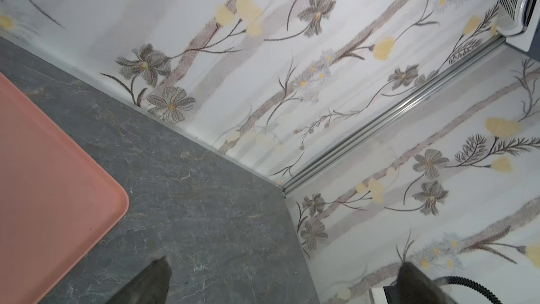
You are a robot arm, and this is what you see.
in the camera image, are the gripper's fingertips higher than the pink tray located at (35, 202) no
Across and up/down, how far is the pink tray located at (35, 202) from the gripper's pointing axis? 11.5 in to the left, 3.8 in down
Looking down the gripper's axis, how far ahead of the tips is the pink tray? about 6.1 in
